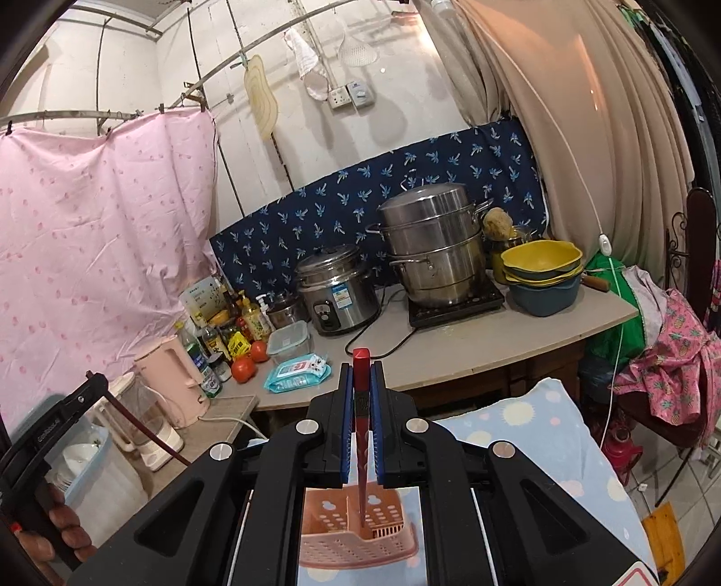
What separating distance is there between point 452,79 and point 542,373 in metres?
1.16

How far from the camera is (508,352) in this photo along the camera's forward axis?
1.861ft

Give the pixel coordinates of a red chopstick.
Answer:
[361,397]

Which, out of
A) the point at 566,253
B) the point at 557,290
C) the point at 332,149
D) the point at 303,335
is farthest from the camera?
the point at 332,149

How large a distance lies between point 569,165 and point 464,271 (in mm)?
610

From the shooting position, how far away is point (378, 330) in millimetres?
880

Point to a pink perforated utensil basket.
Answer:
(360,541)

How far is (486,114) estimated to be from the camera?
83.8cm

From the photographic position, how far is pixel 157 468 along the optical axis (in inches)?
18.45

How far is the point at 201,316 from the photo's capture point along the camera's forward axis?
3.079 feet

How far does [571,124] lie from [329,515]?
1.24 metres

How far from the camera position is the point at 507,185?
859 mm

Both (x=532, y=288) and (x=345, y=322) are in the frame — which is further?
(x=345, y=322)

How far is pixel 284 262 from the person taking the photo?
1.20m

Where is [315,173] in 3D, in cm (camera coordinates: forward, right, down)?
(111.0, -20.6, -56.4)

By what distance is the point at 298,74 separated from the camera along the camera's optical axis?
92.3cm

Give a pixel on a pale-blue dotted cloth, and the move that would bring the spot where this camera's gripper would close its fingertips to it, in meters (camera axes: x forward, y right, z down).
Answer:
(540, 432), offset (0.240, 0.304, 0.186)

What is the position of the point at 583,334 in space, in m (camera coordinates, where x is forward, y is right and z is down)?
(0.503, 0.521, 0.073)

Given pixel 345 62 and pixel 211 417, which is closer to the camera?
pixel 211 417

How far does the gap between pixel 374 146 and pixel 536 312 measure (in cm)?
89.0
